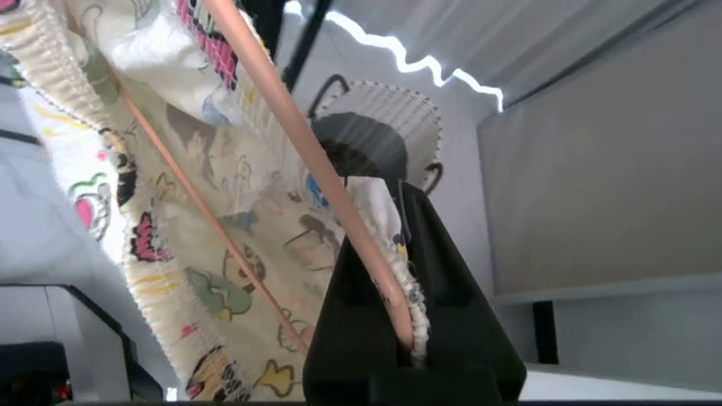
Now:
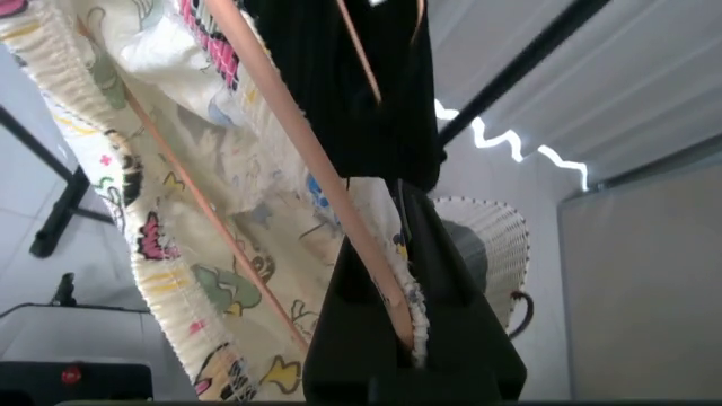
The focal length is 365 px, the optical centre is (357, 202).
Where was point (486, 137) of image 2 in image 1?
[408, 61]
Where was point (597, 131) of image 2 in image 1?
[505, 50]
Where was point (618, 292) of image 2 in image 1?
[528, 190]
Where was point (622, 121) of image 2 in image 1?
[525, 38]
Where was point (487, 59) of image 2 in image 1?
out of view
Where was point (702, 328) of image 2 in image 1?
[591, 204]
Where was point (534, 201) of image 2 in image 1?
[455, 121]
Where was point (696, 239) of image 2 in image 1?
[586, 131]
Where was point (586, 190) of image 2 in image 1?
[501, 111]
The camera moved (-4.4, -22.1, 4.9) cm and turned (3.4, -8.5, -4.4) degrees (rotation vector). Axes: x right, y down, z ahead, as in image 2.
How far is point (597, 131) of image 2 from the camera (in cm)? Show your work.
Match in image 1: (505, 50)
Lens distortion: small
With the camera's turn undone = (505, 50) rotated by (-3.4, 8.5, 4.4) degrees = (580, 79)
Parallax in y = 79 - 131 = -52 px
Pixels from centre = 79 - 202 = -123 px
Depth = (focal length × move down - pixels from centre × move ahead) / parallax = (365 × (-22.1) - (-123) × 4.9) / (-52) = (-8066.5 - (-602.7)) / (-52) = -7463.8 / (-52) = 143.5 cm
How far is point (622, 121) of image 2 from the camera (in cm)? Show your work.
Match in image 1: (525, 38)
Lens distortion: small
With the camera's turn undone = (525, 38) rotated by (-3.4, 8.5, 4.4) degrees = (603, 67)
Parallax in y = 67 - 121 = -54 px
Pixels from centre = 67 - 202 = -135 px
Depth = (focal length × move down - pixels from centre × move ahead) / parallax = (365 × (-22.1) - (-135) × 4.9) / (-54) = (-8066.5 - (-661.5)) / (-54) = -7405 / (-54) = 137.1 cm
